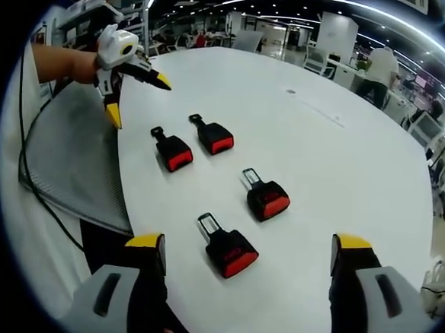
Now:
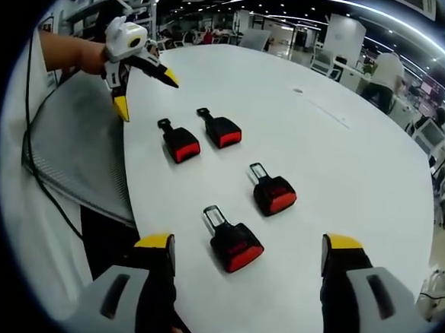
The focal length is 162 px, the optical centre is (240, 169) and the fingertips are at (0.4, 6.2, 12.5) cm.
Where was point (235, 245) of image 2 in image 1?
[230, 251]
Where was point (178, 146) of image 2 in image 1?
[171, 155]
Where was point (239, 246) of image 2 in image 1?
[234, 253]
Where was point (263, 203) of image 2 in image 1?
[256, 208]
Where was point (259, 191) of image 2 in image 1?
[252, 197]
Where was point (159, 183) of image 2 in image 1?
[154, 193]
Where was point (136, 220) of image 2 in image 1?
[133, 229]
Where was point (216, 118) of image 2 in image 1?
[208, 125]
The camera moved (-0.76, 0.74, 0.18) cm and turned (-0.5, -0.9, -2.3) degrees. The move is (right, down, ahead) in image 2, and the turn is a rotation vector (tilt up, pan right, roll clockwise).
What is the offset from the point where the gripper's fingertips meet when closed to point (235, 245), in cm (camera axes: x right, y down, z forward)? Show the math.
In image 1: (230, 251)
Lens distortion: small
Without the rotation = (230, 251) rotated by (0.5, 0.9, 2.3) degrees = (229, 249)
Disparity in x = 229 - 235 = -6 px, too small to triangulate
Estimated depth ≈ 17.2 cm
Right of the camera ≈ -0.5 cm
Down from the camera ≈ 8.7 cm
From the fingertips = (right, down, depth) - fingertips = (-0.5, 8.7, 17.2) - (0.4, 6.2, 12.5) = (-0.9, 2.5, 4.7) cm
Between the fingers? no
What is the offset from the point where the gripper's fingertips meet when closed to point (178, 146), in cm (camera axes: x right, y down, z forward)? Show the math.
In image 1: (171, 155)
Lens distortion: small
Without the rotation = (171, 155) rotated by (0.5, 0.9, 2.3) degrees = (175, 151)
Disparity in y = 151 - 146 = 5 px, too small to triangulate
Estimated depth ≈ 25.9 cm
Right of the camera ≈ -10.5 cm
Down from the camera ≈ -4.0 cm
From the fingertips = (right, down, depth) - fingertips = (-10.5, -4.0, 25.9) - (0.4, 6.2, 12.5) = (-10.9, -10.2, 13.4) cm
Between the fingers? no
